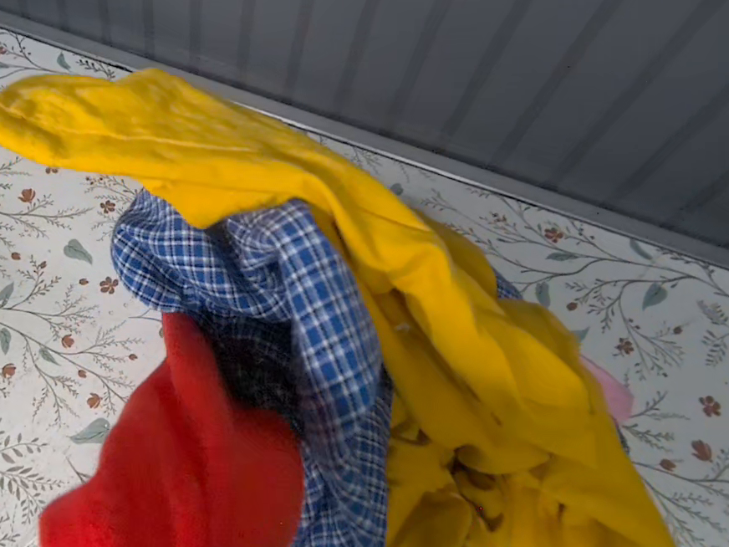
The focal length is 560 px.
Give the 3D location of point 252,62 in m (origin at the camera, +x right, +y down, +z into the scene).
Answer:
(-0.122, -0.216, 0.609)

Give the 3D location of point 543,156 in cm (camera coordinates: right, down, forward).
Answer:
(16.3, -10.8, 64.2)

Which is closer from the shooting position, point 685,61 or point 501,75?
point 685,61

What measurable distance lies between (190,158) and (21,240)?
1.374 ft

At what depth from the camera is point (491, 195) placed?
62.2 centimetres

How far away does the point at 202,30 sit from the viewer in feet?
1.921

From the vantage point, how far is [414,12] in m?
0.538

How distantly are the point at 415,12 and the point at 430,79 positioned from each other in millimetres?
70

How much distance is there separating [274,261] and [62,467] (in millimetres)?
355

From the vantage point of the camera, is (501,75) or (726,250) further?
(726,250)

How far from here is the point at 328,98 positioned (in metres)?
0.630

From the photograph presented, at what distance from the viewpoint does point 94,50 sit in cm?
59.3

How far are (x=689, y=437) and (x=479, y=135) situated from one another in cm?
30.1

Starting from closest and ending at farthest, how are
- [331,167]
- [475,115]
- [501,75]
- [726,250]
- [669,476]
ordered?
[331,167] → [669,476] → [501,75] → [475,115] → [726,250]

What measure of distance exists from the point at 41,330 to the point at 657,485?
1.650 feet

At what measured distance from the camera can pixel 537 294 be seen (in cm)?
57.9

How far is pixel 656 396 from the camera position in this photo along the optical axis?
0.561m

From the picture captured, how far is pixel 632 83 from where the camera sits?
56.3 cm

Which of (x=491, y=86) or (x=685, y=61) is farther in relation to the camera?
(x=491, y=86)

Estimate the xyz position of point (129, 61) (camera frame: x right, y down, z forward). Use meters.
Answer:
(-0.263, -0.229, 0.599)

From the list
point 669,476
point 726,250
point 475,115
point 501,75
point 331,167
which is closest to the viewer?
point 331,167

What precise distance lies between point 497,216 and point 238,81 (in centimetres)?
30.3

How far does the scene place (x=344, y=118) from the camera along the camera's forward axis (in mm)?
648
